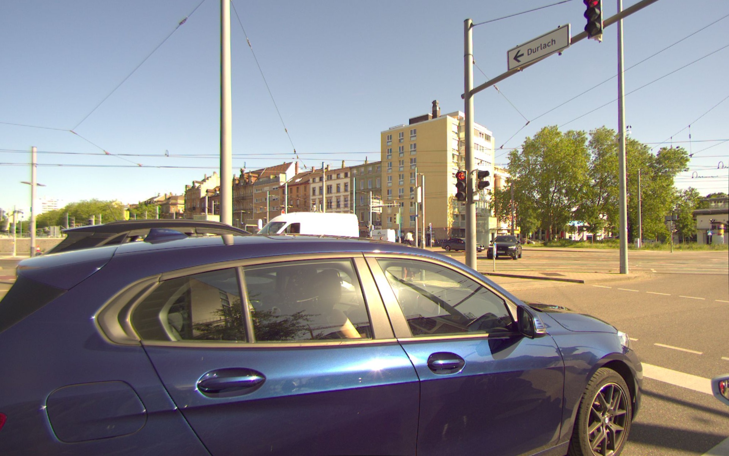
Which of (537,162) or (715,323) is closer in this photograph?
(715,323)

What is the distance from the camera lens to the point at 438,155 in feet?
226

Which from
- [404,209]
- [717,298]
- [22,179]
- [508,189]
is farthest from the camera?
[404,209]

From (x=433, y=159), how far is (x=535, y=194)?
21.7m

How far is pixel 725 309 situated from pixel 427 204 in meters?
63.1

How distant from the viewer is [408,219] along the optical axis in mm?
73452

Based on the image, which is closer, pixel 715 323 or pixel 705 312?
pixel 715 323

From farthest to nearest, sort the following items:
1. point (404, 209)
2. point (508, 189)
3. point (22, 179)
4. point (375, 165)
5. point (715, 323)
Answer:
1. point (375, 165)
2. point (404, 209)
3. point (508, 189)
4. point (22, 179)
5. point (715, 323)

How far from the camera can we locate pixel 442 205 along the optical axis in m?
68.2

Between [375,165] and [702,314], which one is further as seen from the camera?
[375,165]

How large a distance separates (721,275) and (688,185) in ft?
224

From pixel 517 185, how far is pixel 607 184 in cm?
1335

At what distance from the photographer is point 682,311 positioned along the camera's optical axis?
7.35m

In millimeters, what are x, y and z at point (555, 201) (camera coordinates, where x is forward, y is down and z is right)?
(63216, -4689, 31829)

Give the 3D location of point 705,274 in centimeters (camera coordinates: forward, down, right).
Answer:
(1380, 154, 1249)

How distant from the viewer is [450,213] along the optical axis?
69.2 m

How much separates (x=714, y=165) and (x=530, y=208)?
155ft

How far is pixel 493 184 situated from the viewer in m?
67.1

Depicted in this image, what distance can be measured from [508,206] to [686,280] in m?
59.9

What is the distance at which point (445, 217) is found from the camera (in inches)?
2672

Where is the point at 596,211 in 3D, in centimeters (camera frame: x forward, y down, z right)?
(6635, -327, 4074)

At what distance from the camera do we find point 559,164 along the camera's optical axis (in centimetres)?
5823

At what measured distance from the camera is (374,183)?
7940cm
